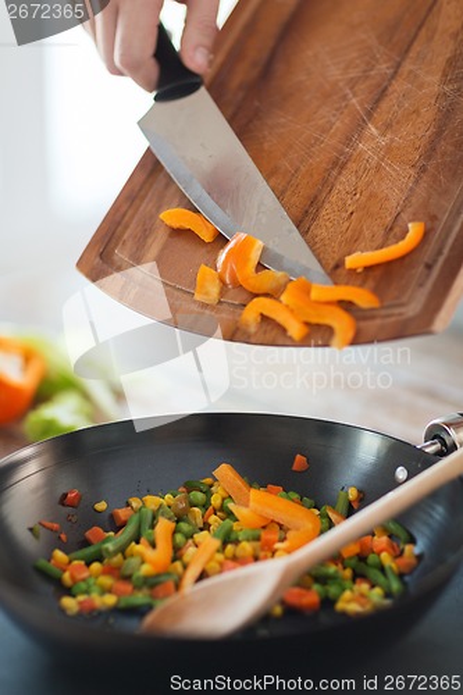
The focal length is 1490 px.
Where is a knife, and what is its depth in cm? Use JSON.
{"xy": [220, 167], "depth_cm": 97.5}
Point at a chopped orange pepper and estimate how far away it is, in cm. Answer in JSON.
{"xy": [387, 250], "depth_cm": 91.4}
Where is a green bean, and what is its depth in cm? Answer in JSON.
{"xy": [124, 537], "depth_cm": 88.2}
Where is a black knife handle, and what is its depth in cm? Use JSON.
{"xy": [173, 71], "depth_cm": 99.7}
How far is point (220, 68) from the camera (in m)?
1.088
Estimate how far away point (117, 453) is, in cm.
95.0
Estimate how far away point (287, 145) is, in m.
1.021
